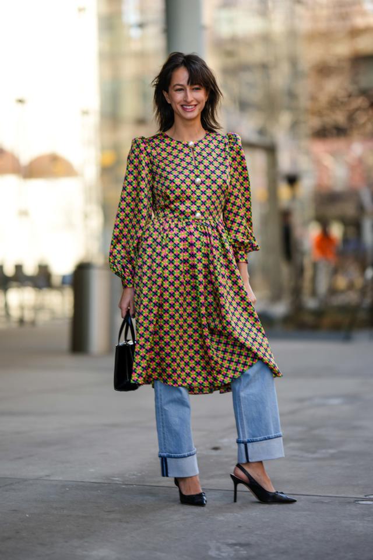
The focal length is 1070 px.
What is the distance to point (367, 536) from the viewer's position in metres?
3.59

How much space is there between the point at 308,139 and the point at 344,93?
186 cm

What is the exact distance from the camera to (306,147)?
84.1 ft

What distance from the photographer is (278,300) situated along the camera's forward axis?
20625 millimetres

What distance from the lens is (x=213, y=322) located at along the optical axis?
4.12 metres

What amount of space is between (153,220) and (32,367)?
237 inches

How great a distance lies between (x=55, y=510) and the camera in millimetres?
4066

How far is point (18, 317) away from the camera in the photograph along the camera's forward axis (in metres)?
18.5

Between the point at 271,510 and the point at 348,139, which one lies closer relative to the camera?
the point at 271,510

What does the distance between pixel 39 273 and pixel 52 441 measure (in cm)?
1225

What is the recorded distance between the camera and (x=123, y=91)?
717 inches

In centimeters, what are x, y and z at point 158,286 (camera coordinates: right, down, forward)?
(-11, 3, 414)

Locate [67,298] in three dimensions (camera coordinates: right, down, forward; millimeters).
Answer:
(-2267, 360, 20375)

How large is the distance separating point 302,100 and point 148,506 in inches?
843

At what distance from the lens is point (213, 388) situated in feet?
13.5

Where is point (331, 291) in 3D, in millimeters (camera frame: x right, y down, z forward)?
(2180, 171, 16125)

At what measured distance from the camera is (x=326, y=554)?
3385mm

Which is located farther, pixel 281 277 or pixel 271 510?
pixel 281 277

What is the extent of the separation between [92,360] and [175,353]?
6409 mm

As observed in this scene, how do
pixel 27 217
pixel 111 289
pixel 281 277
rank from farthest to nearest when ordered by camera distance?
pixel 281 277 → pixel 27 217 → pixel 111 289

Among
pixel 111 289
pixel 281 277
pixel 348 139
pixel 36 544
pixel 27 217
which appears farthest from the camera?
pixel 348 139

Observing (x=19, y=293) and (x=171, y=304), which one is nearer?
(x=171, y=304)

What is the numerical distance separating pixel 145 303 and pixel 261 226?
17148mm
